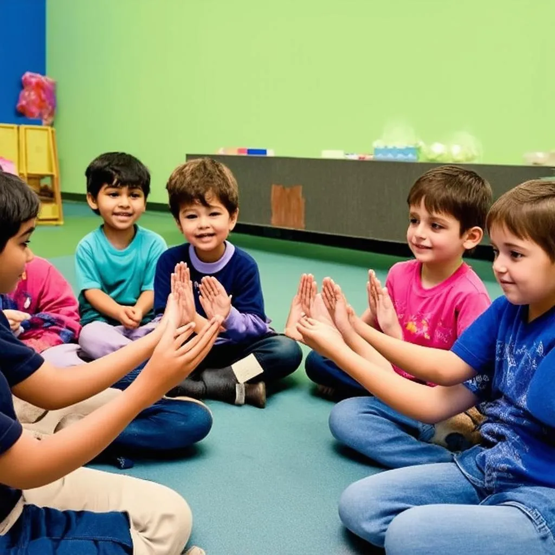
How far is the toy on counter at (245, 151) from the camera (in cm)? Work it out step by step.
Endpoints: (217, 150), (274, 152)
Real span ~ 35.5 cm
Span in the image = sqrt((274 - 217)**2 + (152 - 150)**2) = 57 px
Focal length ~ 700 px
Distance = focal length * real span / span in the image = 700 * 35.5 / 57 = 436.0 cm
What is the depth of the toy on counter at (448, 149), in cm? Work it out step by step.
Endpoints: (419, 147), (482, 147)
Real span ~ 33.8 cm
Span in the image = 482 - 419 = 63 px
Distance = focal length * real span / span in the image = 700 * 33.8 / 63 = 375.6 cm
